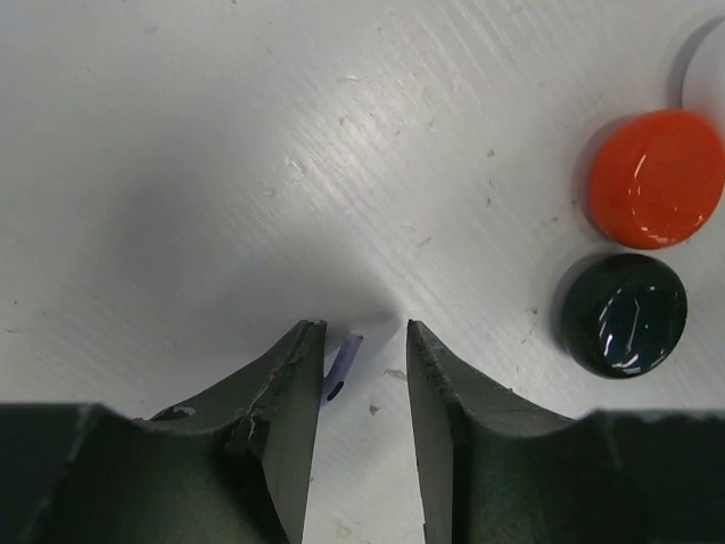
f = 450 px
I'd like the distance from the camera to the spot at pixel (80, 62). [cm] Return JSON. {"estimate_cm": 12.0}
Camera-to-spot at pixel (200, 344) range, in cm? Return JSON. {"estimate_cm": 14.4}
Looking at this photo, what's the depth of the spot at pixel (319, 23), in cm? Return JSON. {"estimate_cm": 13.2}
